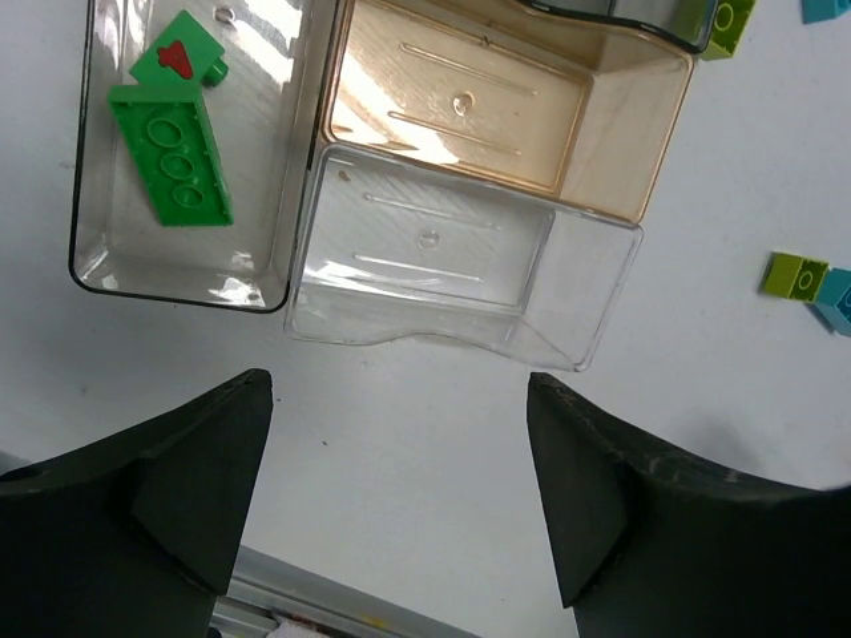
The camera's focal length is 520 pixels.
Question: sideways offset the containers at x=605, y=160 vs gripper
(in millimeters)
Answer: right by 106 millimeters

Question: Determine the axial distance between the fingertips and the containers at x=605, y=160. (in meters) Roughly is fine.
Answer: ~0.16 meters

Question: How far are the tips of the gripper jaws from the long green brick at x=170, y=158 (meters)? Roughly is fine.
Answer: ~0.14 meters

